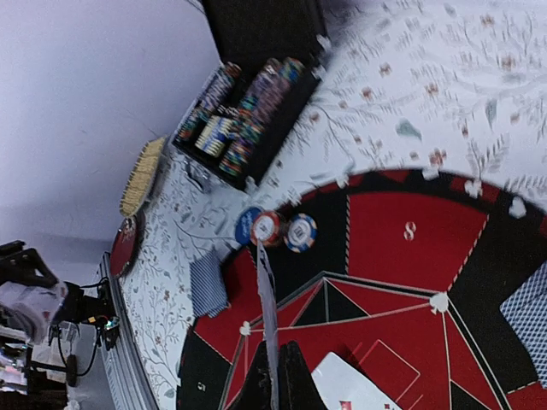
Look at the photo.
- What depth would a depth sensor at the camera report for the surface at <363, 340>? Use mm. Reply in plain English.
- The depth is 213 millimeters.
- Need depth of the surface at <222, 245> from the camera. Use mm. Reply in plain English.
- The camera is 386 millimeters from the surface at <222, 245>.
- how far is it the surface at <363, 340> to the surface at <329, 206>
Use mm. Reply in plain English.
- Roughly 134 millimeters in a straight line.
- Find the real distance, not the image one, between the surface at <63, 154> and the surface at <222, 245>. Use mm. Reply in plain English.
- Somewhere around 546 millimeters.
